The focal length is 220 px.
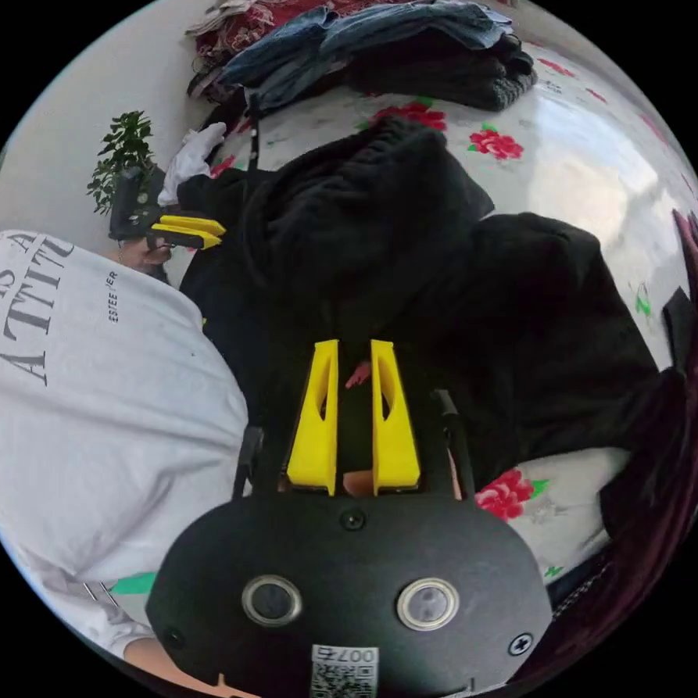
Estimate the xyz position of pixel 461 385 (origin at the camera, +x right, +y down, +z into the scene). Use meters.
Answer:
(0.117, 0.038, 0.211)

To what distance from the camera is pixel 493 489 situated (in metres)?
0.196

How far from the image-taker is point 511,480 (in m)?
0.189

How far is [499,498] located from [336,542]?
0.898 feet

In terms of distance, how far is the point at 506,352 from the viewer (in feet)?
0.618

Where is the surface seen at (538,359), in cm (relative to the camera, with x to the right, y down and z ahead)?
(19.4, 1.1, 17.6)

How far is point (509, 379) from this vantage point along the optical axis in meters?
0.186

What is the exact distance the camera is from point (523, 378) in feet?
0.593

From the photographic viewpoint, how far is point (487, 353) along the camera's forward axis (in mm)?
198

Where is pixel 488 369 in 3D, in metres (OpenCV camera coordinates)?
(0.141, 0.020, 0.198)

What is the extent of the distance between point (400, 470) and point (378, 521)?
0.019 metres

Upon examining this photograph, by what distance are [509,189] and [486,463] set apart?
34.3 centimetres

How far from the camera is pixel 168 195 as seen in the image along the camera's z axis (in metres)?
0.504

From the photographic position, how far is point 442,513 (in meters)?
0.043

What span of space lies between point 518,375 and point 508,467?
0.099 meters

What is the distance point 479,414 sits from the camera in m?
0.199

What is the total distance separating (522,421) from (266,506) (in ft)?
0.793
